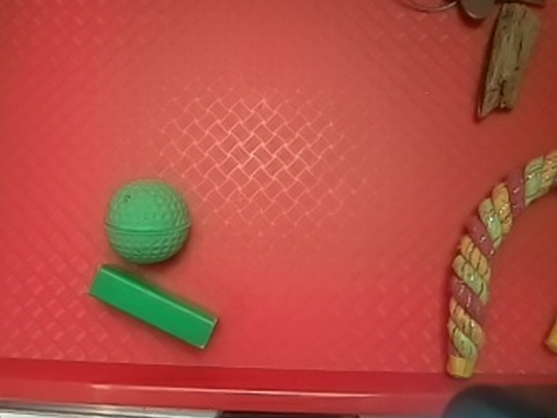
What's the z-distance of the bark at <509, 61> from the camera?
The depth is 0.308 m.
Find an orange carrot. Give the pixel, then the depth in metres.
No orange carrot in view, so I can't say.
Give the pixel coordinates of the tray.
<255, 99>
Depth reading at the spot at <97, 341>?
Around 0.278 m.
